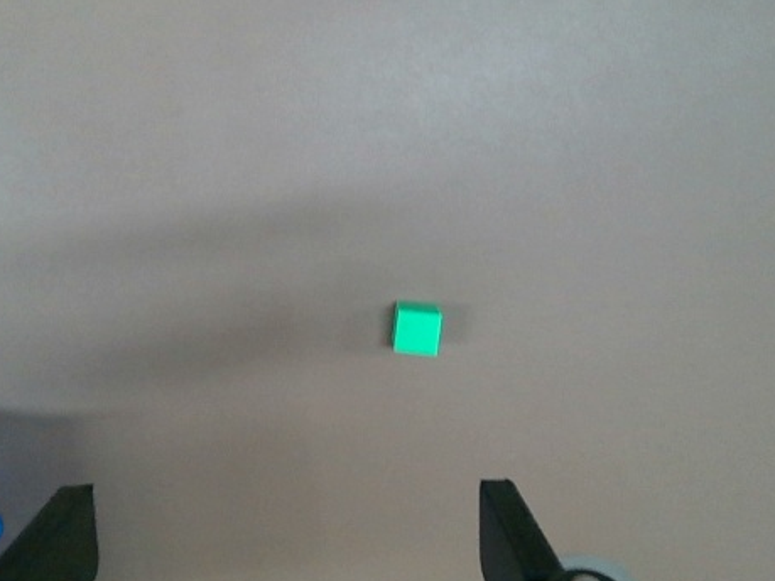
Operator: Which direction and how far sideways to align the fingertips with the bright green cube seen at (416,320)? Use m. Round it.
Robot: Right by 0.08 m
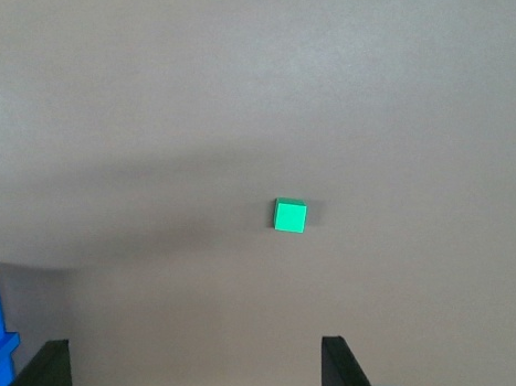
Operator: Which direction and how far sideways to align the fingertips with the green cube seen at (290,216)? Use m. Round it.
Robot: Right by 0.10 m
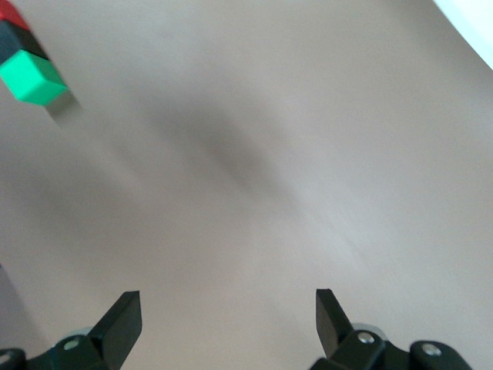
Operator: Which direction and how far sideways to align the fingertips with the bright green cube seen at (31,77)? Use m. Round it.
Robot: Left by 0.20 m
